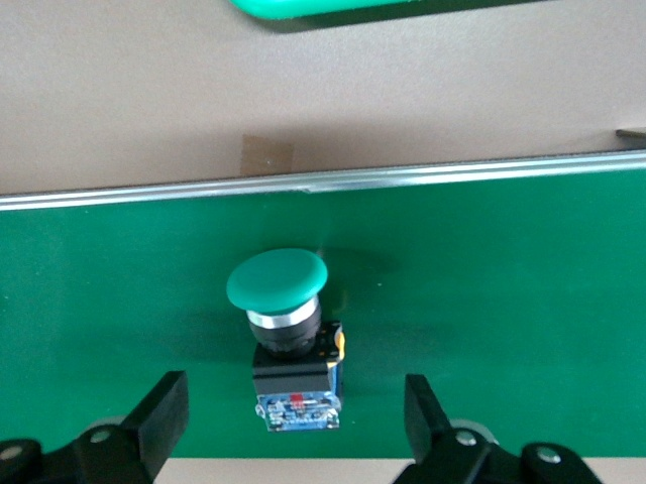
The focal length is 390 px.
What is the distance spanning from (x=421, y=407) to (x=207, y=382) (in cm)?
11.4

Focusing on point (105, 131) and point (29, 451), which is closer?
point (29, 451)

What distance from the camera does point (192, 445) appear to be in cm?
21.1

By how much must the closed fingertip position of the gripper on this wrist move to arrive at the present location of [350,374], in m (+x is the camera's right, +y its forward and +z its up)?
(0.023, 0.021, -0.002)

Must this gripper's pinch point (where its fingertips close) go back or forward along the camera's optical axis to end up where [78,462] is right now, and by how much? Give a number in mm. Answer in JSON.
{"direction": "back", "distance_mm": 66}

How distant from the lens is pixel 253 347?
18.3cm

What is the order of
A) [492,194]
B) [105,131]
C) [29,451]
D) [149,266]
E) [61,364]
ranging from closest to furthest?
1. [29,451]
2. [492,194]
3. [149,266]
4. [61,364]
5. [105,131]

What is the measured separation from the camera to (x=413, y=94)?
203mm

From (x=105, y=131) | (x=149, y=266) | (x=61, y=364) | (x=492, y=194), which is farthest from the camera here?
(x=105, y=131)

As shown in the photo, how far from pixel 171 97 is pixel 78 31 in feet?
0.18

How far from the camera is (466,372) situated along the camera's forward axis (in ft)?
0.59

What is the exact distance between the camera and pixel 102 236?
6.55 inches

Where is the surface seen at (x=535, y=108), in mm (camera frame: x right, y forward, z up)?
(109, 201, 70)

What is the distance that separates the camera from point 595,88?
19.5 centimetres

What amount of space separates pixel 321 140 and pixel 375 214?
80 millimetres

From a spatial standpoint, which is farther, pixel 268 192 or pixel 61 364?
pixel 61 364

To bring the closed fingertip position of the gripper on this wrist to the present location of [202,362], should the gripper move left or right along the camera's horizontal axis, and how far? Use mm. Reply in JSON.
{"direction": "left", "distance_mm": 49}

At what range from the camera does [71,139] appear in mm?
226

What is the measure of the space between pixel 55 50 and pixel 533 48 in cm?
24.8

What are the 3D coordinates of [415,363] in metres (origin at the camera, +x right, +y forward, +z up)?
(0.041, 0.180, -0.055)

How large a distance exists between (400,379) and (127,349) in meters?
0.13

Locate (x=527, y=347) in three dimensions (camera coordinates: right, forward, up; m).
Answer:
(0.090, 0.173, -0.046)

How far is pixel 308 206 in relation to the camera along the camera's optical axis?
154 mm

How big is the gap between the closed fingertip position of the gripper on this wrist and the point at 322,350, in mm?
23

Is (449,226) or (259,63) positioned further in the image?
(259,63)

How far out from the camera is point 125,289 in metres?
0.18
